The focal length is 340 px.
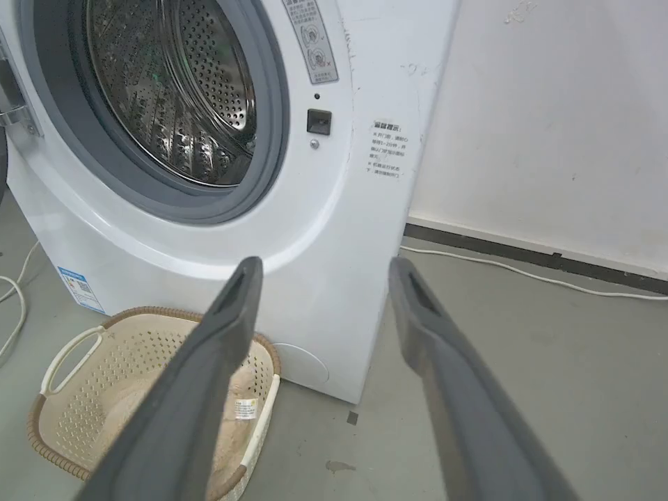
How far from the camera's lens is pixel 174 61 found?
41.0 centimetres

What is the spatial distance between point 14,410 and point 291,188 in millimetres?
629

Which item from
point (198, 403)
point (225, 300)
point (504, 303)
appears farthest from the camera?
point (504, 303)

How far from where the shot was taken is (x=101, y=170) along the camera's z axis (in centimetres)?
44.0

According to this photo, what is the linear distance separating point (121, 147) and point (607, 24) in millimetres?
832

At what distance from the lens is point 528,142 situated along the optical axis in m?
0.738

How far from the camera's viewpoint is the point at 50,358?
0.612 metres

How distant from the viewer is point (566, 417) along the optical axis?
0.611m

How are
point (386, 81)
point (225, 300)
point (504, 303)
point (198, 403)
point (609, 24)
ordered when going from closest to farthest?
point (198, 403) → point (225, 300) → point (386, 81) → point (609, 24) → point (504, 303)

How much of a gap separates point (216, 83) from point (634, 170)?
0.822 meters

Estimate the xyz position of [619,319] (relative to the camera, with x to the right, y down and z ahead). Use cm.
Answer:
(64.3, 15.6, 78.3)

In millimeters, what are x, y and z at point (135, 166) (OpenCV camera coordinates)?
(-293, -124, 482)

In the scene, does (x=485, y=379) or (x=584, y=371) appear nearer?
(x=485, y=379)

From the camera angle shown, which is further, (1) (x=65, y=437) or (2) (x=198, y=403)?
(1) (x=65, y=437)

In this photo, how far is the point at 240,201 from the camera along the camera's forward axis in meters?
0.395

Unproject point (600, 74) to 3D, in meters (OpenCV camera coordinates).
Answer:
(0.492, -0.327, 0.633)

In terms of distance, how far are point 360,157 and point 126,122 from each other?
399mm

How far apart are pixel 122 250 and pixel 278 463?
40.7cm

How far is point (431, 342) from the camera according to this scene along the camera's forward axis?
0.083 meters

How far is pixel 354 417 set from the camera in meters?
0.584

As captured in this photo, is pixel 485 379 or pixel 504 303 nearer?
pixel 485 379

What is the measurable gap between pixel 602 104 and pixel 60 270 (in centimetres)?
108.0

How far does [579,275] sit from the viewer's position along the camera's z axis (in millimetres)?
872
